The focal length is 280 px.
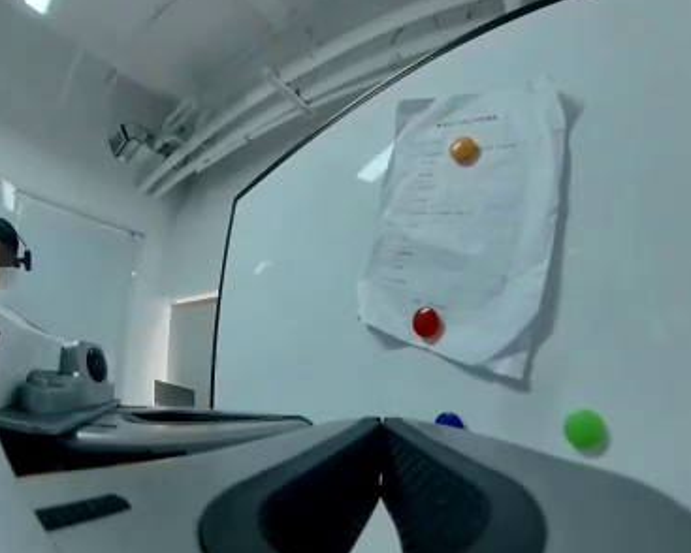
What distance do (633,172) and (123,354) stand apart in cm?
316.8

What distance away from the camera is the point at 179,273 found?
8.342ft

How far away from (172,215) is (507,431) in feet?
11.149

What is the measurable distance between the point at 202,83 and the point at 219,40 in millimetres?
514

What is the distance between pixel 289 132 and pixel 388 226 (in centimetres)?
200.4

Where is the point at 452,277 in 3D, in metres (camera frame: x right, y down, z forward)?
(0.102, 0.001, 0.259)

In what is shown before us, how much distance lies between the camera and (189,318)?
2360mm

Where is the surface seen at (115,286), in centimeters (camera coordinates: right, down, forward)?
(-212.5, 8.1, 229.7)

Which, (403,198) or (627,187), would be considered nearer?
(627,187)

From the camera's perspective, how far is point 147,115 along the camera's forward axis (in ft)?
8.174

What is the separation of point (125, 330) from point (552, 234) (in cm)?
308.7

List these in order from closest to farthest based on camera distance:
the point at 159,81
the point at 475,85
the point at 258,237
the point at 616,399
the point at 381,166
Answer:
the point at 616,399, the point at 475,85, the point at 381,166, the point at 258,237, the point at 159,81

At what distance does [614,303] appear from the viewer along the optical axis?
0.155 metres

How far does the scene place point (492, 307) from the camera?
0.224 meters

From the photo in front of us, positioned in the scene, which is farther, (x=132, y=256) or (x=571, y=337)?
(x=132, y=256)

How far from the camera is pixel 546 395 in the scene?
177 millimetres

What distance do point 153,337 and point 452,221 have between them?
9.934 ft

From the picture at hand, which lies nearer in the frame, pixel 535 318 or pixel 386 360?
pixel 535 318

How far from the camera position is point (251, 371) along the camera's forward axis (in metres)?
0.509

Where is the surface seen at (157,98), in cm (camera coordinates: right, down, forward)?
(-200.5, -185.2, 248.1)

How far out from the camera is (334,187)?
439 millimetres

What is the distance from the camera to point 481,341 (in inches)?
8.70

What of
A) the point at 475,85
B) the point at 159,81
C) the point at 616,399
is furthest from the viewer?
the point at 159,81
